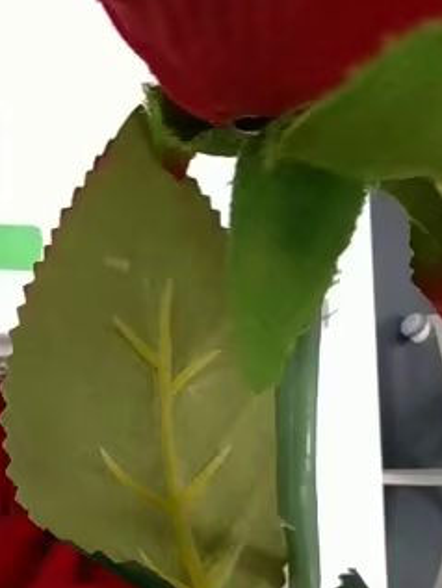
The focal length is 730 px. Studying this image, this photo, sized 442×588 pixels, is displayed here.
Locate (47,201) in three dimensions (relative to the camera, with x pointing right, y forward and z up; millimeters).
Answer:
(-71, 308, 38)

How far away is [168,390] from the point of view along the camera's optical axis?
3.27 inches

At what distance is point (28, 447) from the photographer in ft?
0.276

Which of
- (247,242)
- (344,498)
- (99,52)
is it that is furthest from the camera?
(344,498)

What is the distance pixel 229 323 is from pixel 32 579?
11.1 cm

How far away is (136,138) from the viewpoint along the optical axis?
87 mm

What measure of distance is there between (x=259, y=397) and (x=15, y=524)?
0.359 feet

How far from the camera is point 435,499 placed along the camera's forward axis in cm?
160.8

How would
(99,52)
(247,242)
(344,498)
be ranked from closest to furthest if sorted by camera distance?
(247,242) < (99,52) < (344,498)

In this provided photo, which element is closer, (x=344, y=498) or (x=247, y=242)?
(x=247, y=242)

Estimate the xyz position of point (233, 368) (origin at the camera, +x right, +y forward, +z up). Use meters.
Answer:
(0.001, 0.083, -0.009)

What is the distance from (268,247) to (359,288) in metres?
0.355

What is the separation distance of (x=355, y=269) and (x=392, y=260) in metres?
1.226

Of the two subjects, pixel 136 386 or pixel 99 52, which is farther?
pixel 99 52

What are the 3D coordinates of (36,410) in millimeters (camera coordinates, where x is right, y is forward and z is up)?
(-21, 84, -13)

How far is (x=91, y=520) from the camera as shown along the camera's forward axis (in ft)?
0.274

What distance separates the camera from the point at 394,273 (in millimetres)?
1612

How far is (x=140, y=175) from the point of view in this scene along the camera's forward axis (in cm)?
8.6

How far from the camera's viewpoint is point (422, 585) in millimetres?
1559

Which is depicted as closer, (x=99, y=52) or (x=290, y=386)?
(x=290, y=386)

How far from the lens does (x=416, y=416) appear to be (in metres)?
1.608

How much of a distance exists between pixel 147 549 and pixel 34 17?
0.914 ft

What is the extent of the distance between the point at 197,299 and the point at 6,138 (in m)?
0.239
